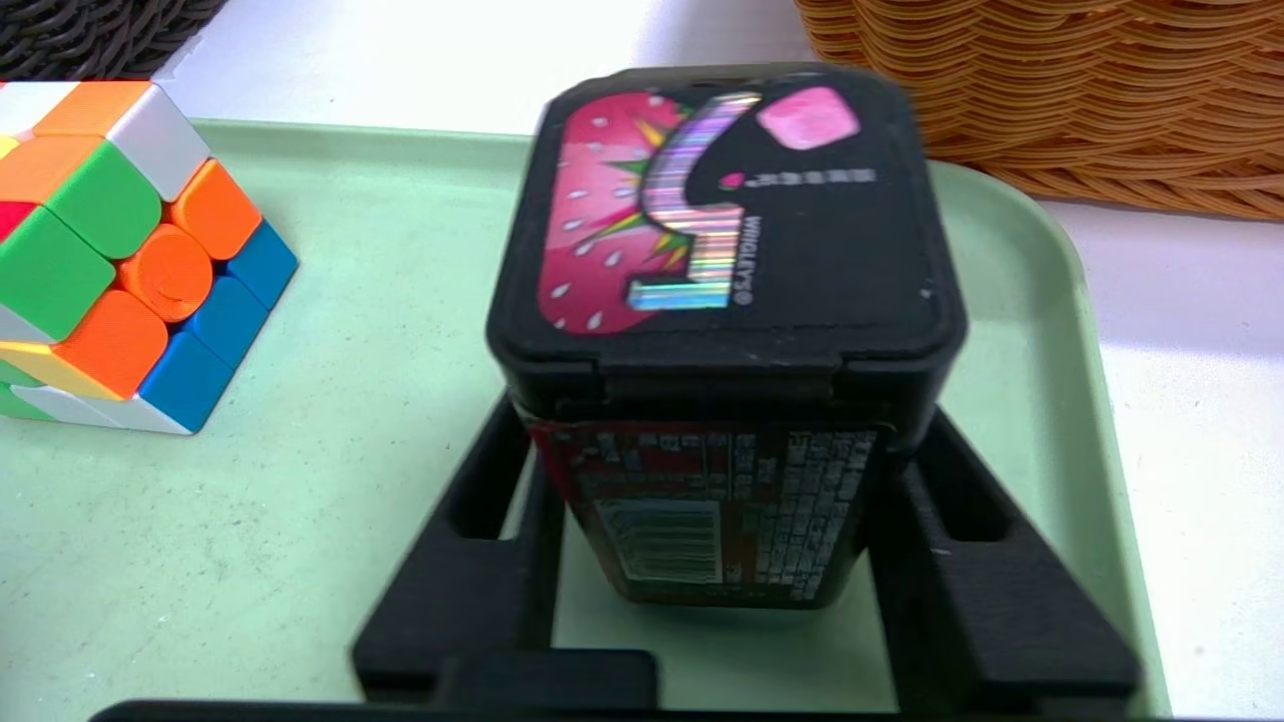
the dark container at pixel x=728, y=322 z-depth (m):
0.06
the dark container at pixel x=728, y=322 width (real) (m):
0.05
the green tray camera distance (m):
0.14
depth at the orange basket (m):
0.14
